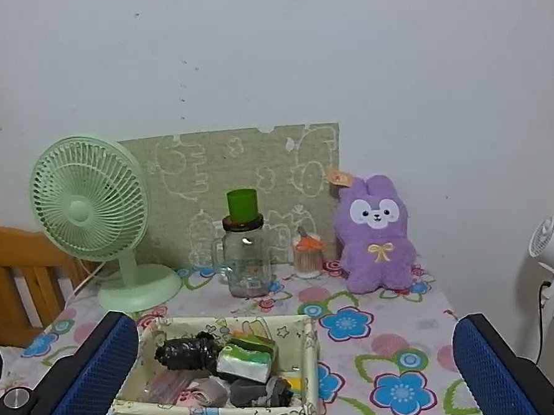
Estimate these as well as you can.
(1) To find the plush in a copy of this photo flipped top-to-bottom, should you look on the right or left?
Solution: right
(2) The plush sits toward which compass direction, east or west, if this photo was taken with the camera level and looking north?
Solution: east
